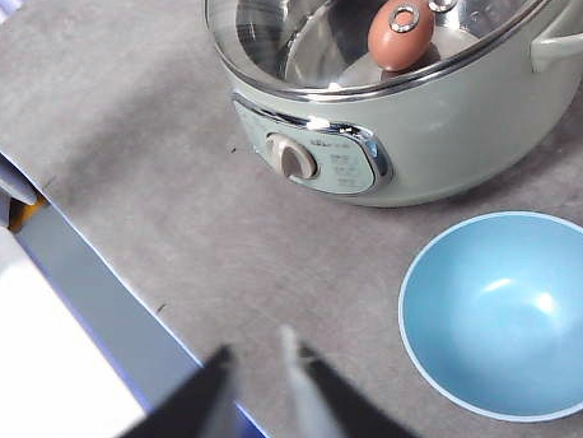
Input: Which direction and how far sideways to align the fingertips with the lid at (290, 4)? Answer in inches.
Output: right by 0.8 inches
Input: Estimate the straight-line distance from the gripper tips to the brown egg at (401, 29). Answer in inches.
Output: 12.6 inches
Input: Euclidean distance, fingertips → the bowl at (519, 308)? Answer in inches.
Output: 10.6 inches
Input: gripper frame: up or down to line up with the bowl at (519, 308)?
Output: down
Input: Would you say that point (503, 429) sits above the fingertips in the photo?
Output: no
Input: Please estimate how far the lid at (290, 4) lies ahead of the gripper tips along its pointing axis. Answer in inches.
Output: 14.6 inches
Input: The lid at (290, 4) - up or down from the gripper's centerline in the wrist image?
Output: up
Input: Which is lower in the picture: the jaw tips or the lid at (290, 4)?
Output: the jaw tips
